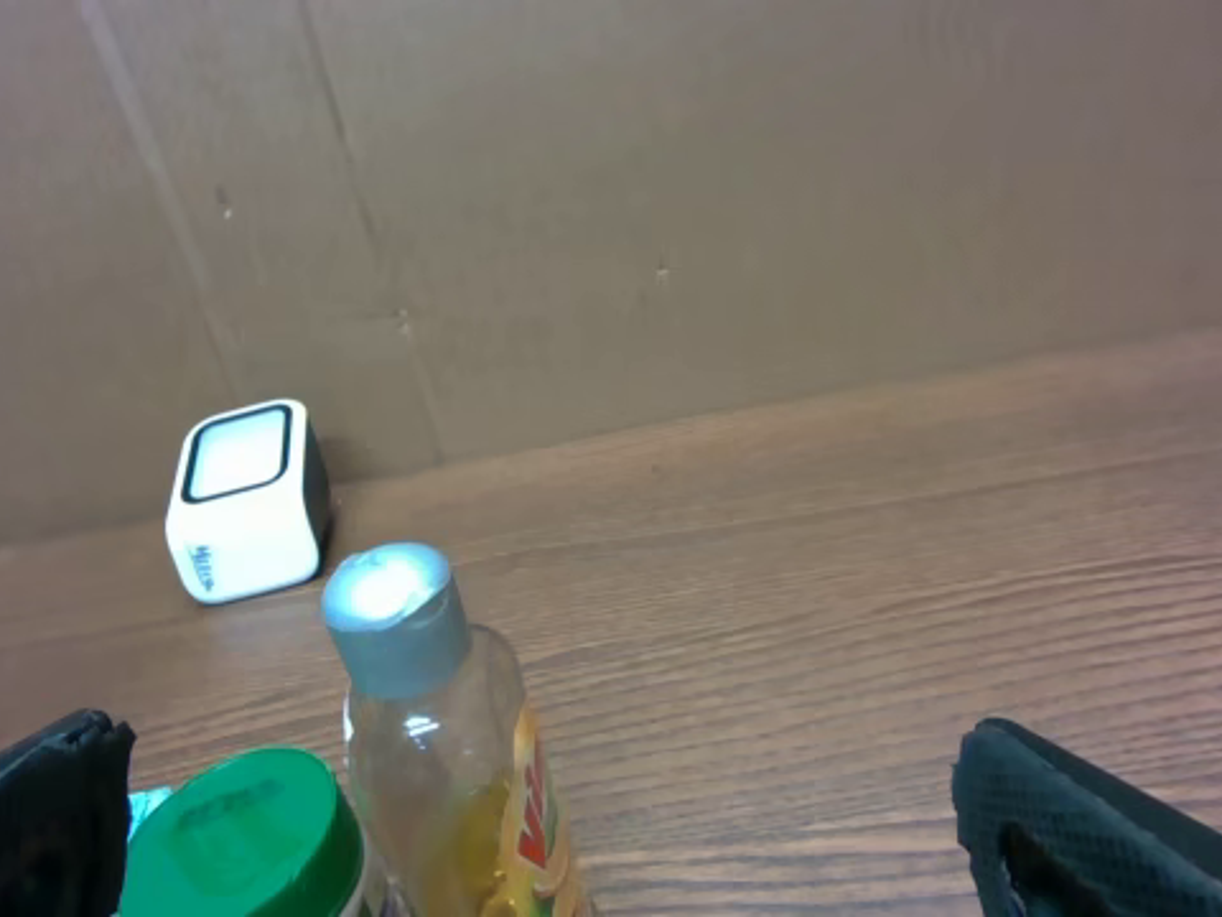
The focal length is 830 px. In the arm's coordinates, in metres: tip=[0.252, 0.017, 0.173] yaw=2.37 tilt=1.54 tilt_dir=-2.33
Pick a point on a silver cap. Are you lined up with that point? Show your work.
Silver cap: pixel (393, 607)
Going straight down, the gripper lands: below the image
Gap right in the image: about -0.046 m
Gap up in the image: about 0.078 m
Image right, in the arm's axes = (cos(yaw), sin(yaw)) = (cos(2.37), sin(2.37)) = (-0.717, 0.697)
Image up, in the arm's axes = (-sin(yaw), cos(yaw)) = (-0.697, -0.717)
Move = gap right * image right + gap up * image up = -0.046 * (-0.717, 0.697) + 0.078 * (-0.697, -0.717) = (-0.021, -0.088) m
Goal = tip + move = (0.252, 0.017) + (-0.021, -0.088) = (0.231, -0.071) m
Distance to move = sqrt((-0.021)^2 + (-0.088)^2) = 0.090 m
Lined up (within 0.02 m)? 0.090 >= 0.02, so no
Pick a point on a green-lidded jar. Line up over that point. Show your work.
Green-lidded jar: pixel (245, 849)
Going straight down, the gripper lands: below the image
Gap right in the image: about -0.118 m
Gap up in the image: about 0.089 m
Image right, in the arm's axes = (cos(yaw), sin(yaw)) = (cos(2.37), sin(2.37)) = (-0.717, 0.697)
Image up, in the arm's axes = (-sin(yaw), cos(yaw)) = (-0.697, -0.717)
Move = gap right * image right + gap up * image up = -0.118 * (-0.717, 0.697) + 0.089 * (-0.697, -0.717) = (0.023, -0.146) m
Goal = tip + move = (0.252, 0.017) + (0.023, -0.146) = (0.275, -0.129) m
Distance to move = sqrt(0.023^2 + (-0.146)^2) = 0.148 m
Already lined up (within 0.02 m)? 0.148 >= 0.02, so no
